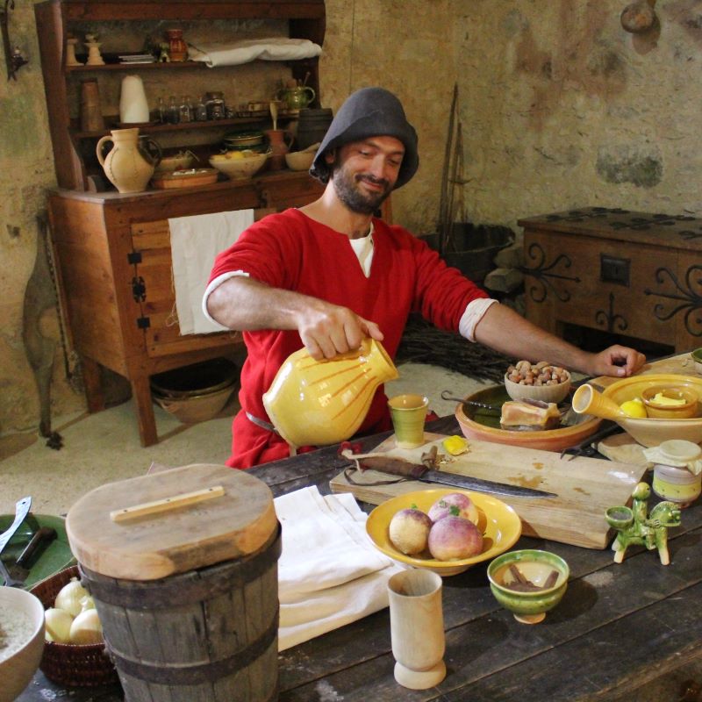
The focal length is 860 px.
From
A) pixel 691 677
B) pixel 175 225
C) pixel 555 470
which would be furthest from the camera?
pixel 175 225

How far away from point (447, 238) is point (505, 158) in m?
0.61

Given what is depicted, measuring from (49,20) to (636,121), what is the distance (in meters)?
2.81

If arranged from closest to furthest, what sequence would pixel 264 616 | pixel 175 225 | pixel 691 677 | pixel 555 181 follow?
pixel 264 616, pixel 691 677, pixel 175 225, pixel 555 181

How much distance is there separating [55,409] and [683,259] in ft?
9.93

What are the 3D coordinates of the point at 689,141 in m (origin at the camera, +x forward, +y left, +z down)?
(4.09, -1.61, -1.00)

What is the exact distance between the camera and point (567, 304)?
4184 mm

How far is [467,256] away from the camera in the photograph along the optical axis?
4703 millimetres

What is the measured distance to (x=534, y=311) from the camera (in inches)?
172

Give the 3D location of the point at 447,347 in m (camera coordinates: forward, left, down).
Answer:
(4.77, -0.54, -0.02)

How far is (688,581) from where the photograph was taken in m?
1.31

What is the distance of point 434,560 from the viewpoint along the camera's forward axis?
1.33 metres

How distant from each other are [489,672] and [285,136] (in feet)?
11.9

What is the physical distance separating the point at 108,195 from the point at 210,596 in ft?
9.97

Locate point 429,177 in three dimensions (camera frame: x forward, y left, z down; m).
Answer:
(5.34, -0.49, -1.08)

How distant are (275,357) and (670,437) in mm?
942

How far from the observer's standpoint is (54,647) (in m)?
1.14

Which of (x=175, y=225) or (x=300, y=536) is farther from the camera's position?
(x=175, y=225)

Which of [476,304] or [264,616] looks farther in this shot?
[476,304]

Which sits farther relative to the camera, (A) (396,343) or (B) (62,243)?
(B) (62,243)

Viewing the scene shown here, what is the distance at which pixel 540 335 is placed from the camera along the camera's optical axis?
2.20 meters

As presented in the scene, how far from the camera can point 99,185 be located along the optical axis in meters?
3.78

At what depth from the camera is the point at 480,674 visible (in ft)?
3.72
